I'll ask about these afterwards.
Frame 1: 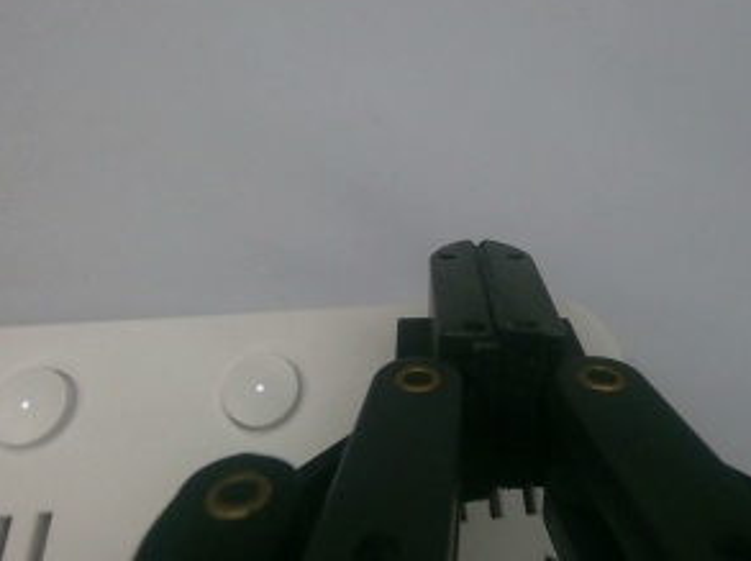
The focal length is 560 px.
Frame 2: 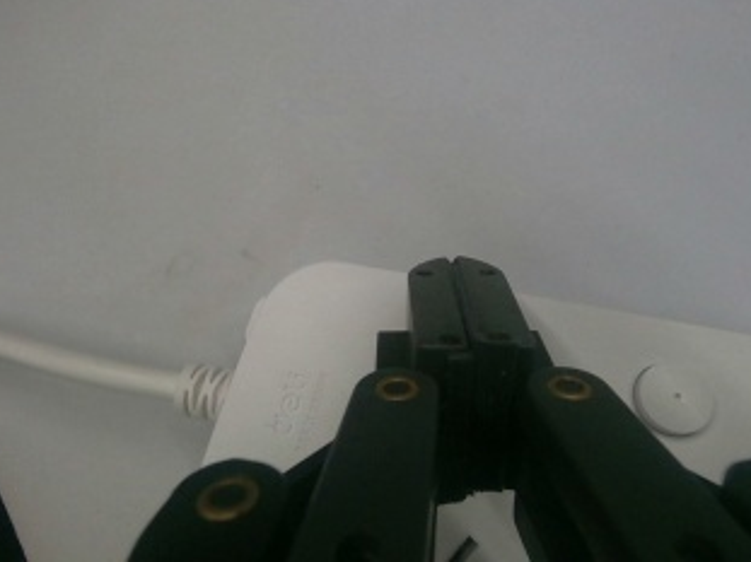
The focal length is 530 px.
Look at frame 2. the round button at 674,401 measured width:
1.5 cm
